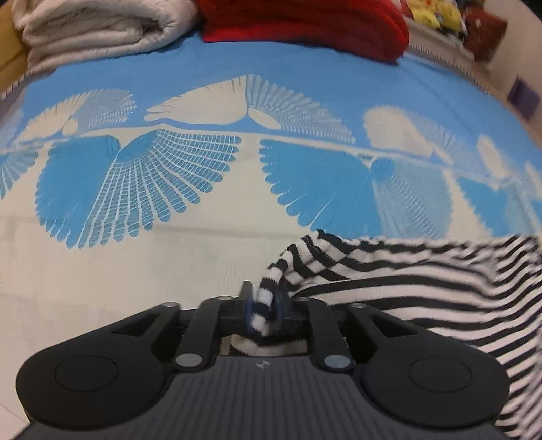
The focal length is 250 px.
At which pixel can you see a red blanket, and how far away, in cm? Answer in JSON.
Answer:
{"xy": [305, 24], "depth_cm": 48.2}

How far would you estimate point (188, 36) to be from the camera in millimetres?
502

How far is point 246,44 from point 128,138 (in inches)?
16.00

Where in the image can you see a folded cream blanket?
(95, 30)

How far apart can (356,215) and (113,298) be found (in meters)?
0.242

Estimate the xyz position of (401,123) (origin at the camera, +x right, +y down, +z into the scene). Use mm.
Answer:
(239, -182, 373)

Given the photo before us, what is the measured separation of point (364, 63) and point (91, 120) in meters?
0.631

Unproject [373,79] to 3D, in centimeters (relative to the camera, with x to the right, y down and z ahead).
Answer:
(24.7, -33.6, 46.8)

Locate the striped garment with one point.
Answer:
[423, 288]

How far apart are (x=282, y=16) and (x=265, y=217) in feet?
1.840

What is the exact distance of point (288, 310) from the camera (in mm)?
103

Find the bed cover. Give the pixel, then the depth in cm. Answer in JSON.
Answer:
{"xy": [169, 257], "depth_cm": 20.1}

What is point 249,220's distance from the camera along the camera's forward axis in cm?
23.0

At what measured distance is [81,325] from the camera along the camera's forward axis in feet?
0.515

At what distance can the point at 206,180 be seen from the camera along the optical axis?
24.8cm

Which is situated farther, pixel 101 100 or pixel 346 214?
pixel 101 100

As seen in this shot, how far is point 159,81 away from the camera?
36.3 centimetres

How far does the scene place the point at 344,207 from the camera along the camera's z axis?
25.4 centimetres

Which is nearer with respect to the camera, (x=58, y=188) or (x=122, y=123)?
(x=58, y=188)

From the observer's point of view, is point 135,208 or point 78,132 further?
point 78,132

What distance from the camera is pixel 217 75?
38.0 centimetres
